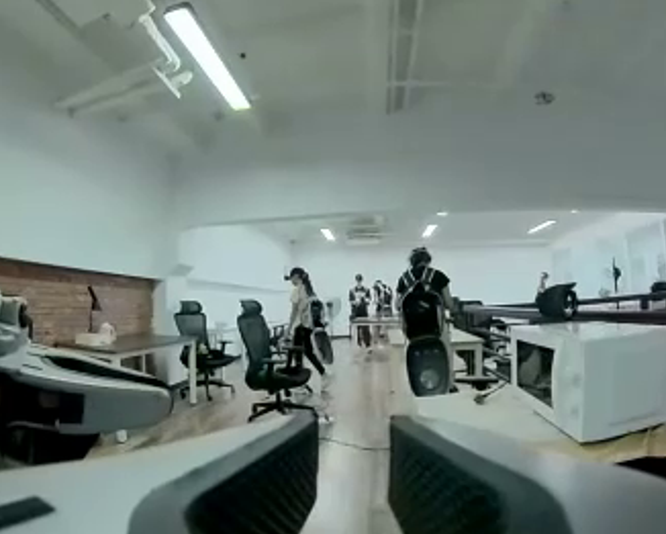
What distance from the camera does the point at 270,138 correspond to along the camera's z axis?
11.533 ft

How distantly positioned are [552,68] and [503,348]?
3306mm

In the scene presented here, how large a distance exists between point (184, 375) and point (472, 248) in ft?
14.565

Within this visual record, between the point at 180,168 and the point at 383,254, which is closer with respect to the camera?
the point at 180,168

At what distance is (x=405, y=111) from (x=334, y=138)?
0.882 meters

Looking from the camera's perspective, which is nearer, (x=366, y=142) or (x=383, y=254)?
(x=366, y=142)

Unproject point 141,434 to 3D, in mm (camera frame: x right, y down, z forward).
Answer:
(-1626, 1408, 2217)

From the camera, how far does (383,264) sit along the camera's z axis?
185.49 inches

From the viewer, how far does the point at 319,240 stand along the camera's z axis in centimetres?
490.1

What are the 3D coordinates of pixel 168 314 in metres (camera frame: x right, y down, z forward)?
(-2.009, 0.573, 3.536)

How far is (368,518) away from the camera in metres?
1.338

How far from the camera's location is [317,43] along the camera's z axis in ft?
7.845

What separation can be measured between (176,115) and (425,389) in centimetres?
358.2

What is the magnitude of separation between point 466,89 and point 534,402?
333.9 cm

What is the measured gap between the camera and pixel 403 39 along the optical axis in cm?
225.6

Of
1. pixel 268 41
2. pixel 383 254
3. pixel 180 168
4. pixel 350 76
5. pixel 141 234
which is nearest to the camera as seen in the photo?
pixel 268 41

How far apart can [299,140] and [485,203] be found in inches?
87.87

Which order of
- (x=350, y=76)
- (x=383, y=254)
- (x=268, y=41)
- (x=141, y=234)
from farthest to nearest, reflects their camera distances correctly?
(x=383, y=254), (x=141, y=234), (x=350, y=76), (x=268, y=41)

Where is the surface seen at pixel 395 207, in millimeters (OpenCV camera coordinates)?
(663, -634, 3213)

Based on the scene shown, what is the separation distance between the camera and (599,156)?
2.745 metres

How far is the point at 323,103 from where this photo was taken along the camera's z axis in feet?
10.575

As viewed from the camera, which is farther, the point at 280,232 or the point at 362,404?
the point at 280,232

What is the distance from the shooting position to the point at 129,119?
9.500ft
